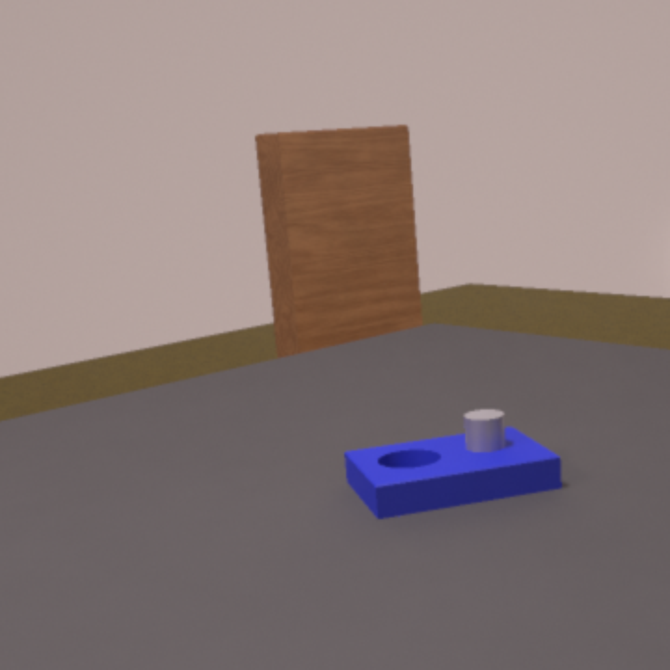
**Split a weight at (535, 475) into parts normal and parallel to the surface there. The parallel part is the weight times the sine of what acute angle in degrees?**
90°

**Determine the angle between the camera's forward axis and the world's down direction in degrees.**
80°

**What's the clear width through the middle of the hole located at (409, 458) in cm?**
2.1 cm

